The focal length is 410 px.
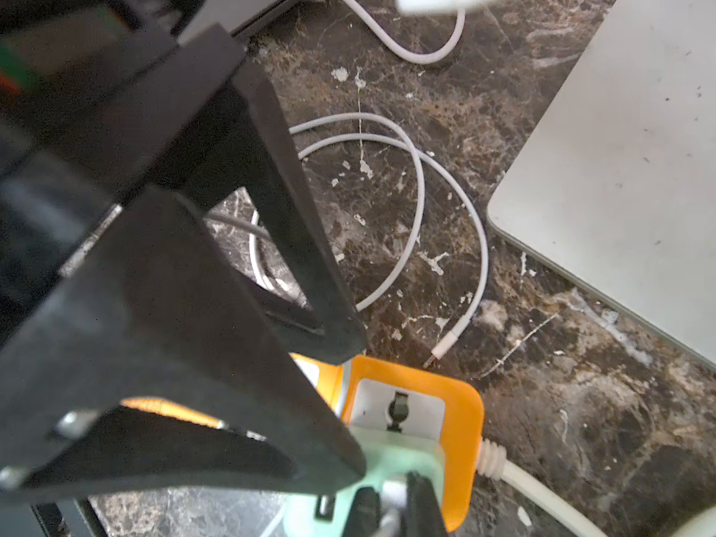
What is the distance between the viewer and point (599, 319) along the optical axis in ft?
0.561

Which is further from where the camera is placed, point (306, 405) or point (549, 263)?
point (549, 263)

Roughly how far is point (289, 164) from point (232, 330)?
5.1 cm

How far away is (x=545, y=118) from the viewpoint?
0.606ft

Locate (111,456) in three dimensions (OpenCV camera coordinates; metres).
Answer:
(-0.046, 0.033, 0.081)

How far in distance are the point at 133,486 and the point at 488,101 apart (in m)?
0.205

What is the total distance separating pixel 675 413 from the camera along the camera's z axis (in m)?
0.157

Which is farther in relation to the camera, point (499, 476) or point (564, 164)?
point (564, 164)

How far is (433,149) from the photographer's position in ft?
0.673

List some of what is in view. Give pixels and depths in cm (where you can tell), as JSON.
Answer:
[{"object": "orange power strip", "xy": [464, 446], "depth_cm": 14.1}, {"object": "loose white cable", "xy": [422, 195]}, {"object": "dark marble tabletop", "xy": [629, 413], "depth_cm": 16.0}, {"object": "pale green charger", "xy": [307, 516], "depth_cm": 10.5}, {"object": "white plug", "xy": [394, 492], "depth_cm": 9.6}]

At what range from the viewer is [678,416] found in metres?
0.156

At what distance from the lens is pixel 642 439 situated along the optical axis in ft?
0.515

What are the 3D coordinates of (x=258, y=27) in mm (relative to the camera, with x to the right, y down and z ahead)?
(-55, -126, 235)

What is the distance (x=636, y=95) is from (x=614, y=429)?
5.51 inches

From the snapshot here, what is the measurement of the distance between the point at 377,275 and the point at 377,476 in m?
0.102

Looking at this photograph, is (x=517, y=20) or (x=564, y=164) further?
(x=517, y=20)

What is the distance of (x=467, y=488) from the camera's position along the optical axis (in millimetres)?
137

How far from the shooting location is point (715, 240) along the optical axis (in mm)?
156
